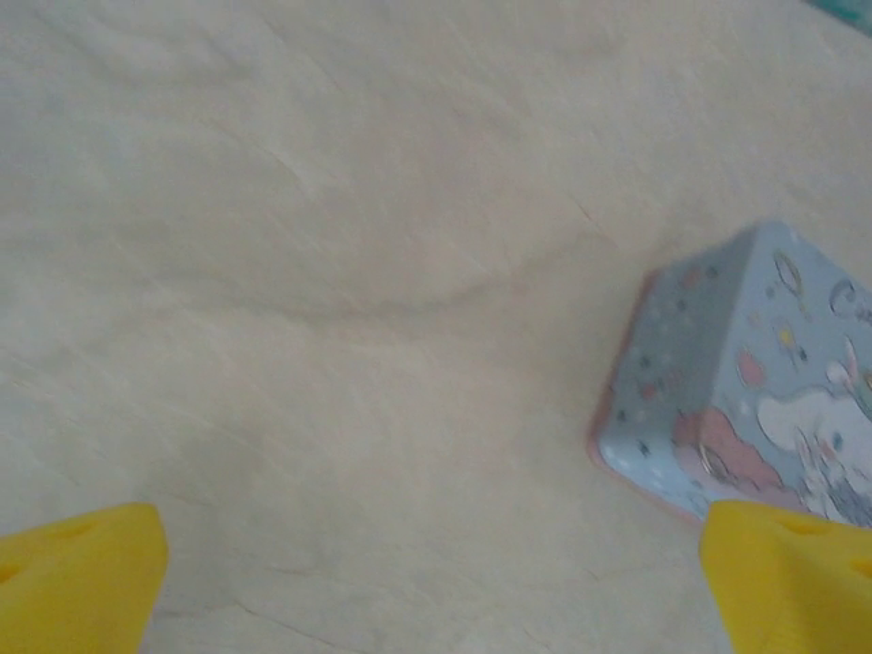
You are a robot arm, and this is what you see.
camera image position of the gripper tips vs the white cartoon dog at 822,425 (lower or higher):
lower
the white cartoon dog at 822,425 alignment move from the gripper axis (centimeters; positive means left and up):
(-17.0, -6.6)
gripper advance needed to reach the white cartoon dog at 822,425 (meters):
0.119
